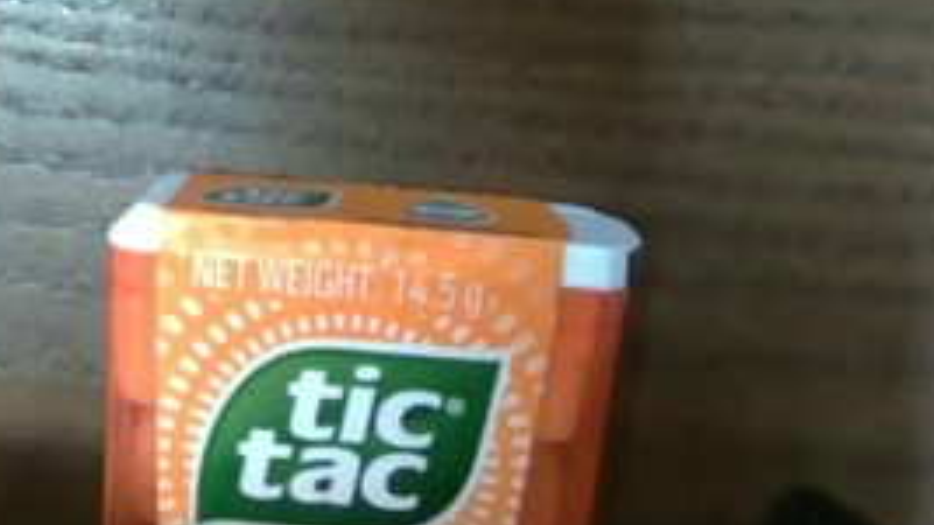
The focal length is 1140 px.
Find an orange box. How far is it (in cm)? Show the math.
Pixel: (362, 327)
Opposite edges: (110, 465), (592, 480)
Apparent span = √((592 - 110)² + (480 - 465)²) = 482 px
Physical span ≈ 3.6 cm
Distance from the camera = focal length · physical span / apparent span = 1140 · 3.6 / 482 = 8.5 cm
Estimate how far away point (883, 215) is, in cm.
9.6
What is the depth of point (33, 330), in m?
0.099
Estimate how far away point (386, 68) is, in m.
0.095
